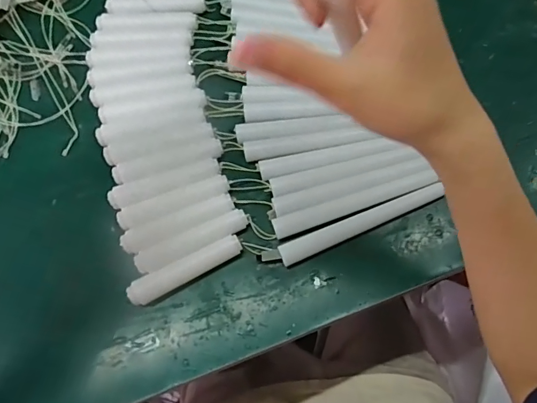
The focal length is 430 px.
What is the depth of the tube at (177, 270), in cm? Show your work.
Endpoints: (128, 299), (239, 240)
Real size ≈ 9.6 cm
Size in the image = √((239 − 128)² + (299 − 240)²) = 126 px
Depth = focal length × real size ÷ size in the image = 430 × 9.6 ÷ 126 = 32.8 cm
